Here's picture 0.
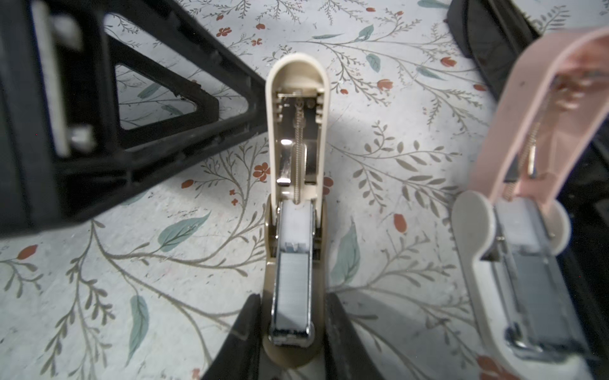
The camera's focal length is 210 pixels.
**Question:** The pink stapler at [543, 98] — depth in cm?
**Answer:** Looks like 6.8 centimetres.

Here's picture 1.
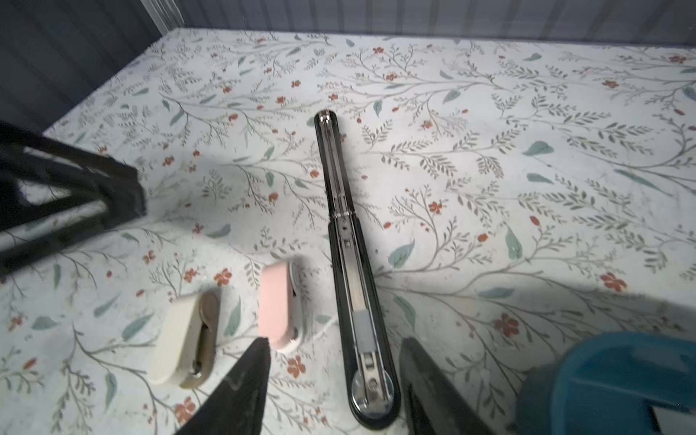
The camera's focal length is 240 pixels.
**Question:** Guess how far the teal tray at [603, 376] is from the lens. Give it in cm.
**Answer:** That's 15.0 centimetres.

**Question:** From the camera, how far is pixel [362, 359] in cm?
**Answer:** It's about 16.2 centimetres away.

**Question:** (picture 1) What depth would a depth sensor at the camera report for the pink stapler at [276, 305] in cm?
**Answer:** 17.8 centimetres, roughly.

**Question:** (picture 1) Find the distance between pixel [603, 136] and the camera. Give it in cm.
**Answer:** I'd say 25.7 centimetres.

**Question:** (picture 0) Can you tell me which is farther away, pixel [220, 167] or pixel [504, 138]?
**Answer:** That would be pixel [220, 167].

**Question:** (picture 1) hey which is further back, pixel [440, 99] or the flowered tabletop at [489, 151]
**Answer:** Looks like pixel [440, 99].

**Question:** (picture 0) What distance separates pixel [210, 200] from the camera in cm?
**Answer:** Around 13.1 centimetres.

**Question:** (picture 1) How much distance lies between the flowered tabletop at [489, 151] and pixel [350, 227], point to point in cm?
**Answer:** About 18.2 centimetres.

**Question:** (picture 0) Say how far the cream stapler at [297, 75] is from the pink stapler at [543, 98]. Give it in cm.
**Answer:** Roughly 7.9 centimetres in a straight line.

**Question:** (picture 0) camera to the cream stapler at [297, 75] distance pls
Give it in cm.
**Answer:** Depth: 7.1 centimetres.

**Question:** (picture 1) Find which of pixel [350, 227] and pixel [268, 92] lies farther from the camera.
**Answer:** Pixel [268, 92] lies farther out.

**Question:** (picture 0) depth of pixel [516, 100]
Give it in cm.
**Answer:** It's 7.5 centimetres away.

